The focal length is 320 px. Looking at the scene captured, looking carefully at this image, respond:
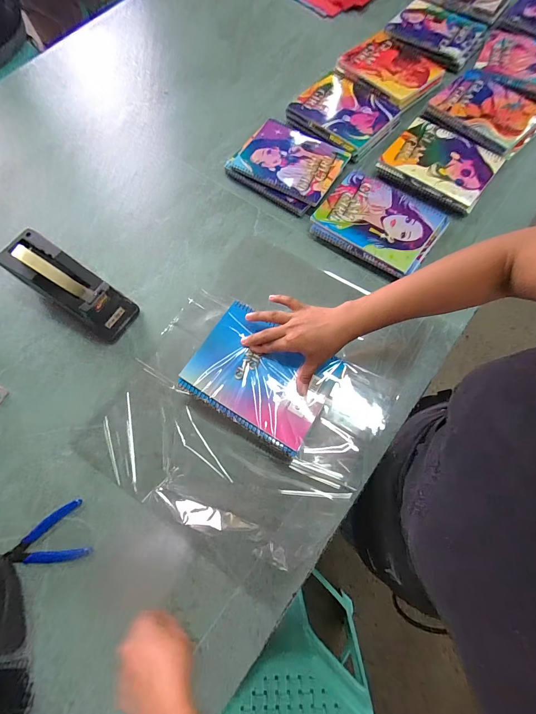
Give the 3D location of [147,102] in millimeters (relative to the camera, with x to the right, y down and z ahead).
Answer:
(-291, -617, 764)

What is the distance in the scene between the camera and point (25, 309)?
0.567 m

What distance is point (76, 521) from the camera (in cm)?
45.1

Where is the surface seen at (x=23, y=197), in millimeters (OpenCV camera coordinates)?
(-499, -325, 643)

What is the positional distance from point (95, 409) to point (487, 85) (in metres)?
1.090

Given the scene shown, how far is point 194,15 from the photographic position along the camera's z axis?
3.208ft

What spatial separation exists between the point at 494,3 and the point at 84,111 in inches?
45.50

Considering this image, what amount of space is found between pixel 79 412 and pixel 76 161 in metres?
0.575

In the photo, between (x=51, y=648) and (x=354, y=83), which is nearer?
(x=51, y=648)

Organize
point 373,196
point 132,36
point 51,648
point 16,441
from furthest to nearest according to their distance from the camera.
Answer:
point 132,36
point 373,196
point 16,441
point 51,648

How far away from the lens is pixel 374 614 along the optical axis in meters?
1.160

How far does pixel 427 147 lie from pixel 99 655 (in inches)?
39.88

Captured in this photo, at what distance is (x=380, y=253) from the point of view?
561mm

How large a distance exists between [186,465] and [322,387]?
233mm

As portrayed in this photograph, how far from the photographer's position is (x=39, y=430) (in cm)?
49.7

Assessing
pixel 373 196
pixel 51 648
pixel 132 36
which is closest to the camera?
pixel 51 648

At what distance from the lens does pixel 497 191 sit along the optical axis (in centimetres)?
63.8

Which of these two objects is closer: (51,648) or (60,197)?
(51,648)

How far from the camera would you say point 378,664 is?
1.107 metres

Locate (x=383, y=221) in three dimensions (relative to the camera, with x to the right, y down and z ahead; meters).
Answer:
(0.214, -0.251, 0.585)

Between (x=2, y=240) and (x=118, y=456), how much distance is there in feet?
1.627

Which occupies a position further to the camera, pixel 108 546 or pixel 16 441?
pixel 16 441

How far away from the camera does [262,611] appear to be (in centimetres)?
41.0
